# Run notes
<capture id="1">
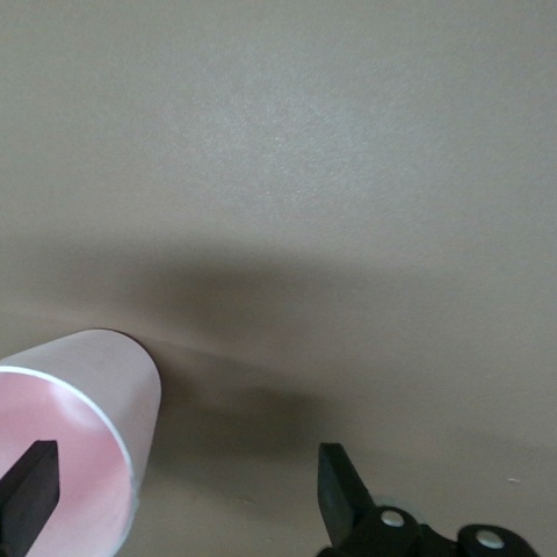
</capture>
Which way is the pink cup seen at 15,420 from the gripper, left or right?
left
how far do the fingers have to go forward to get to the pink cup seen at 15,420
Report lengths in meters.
0.030 metres
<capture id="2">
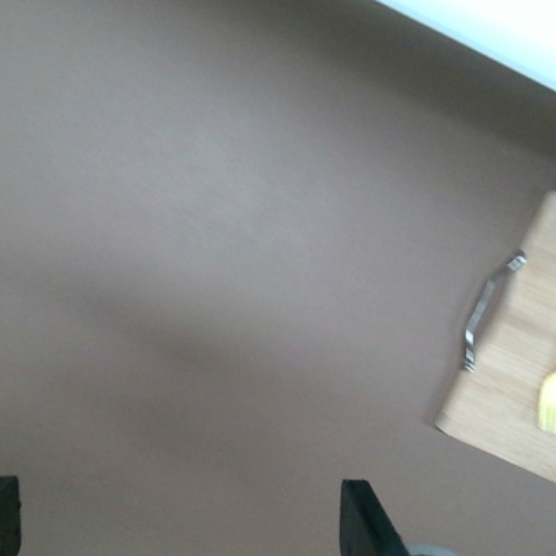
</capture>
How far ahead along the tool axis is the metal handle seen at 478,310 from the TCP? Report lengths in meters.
0.332 metres
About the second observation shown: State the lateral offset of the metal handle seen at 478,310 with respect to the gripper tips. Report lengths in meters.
right: 0.248 metres
